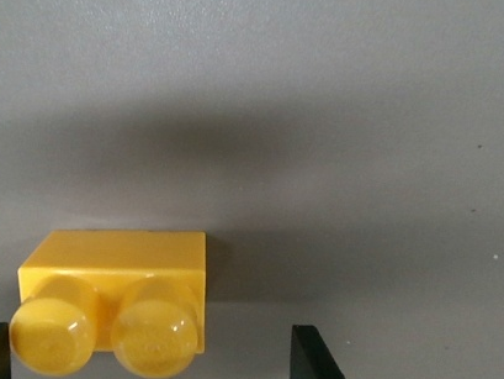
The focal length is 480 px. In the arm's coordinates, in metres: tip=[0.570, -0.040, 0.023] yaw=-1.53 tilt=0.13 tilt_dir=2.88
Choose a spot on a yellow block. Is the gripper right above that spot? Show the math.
Yellow block: pixel (122, 291)
Going straight down, the gripper lands at: (152, 335)
Error right in the picture ≈ -0.008 m
Error up in the picture ≈ 0.019 m
Picture right, in the arm's axes = (cos(yaw), sin(yaw)) = (cos(-1.53), sin(-1.53)) = (0.041, -0.999)
Picture up, in the arm's axes = (-sin(yaw), cos(yaw)) = (0.999, 0.041)
Move = error right · picture right + error up · picture up = -0.008 · (0.041, -0.999) + 0.019 · (0.999, 0.041) = (0.019, 0.009) m
Target = tip + move = (0.570, -0.040) + (0.019, 0.009) = (0.589, -0.031) m
Distance to move = √(0.019² + 0.009²) = 0.021 m
Lined up (within 0.02 m)? 0.021 ≥ 0.02, so no
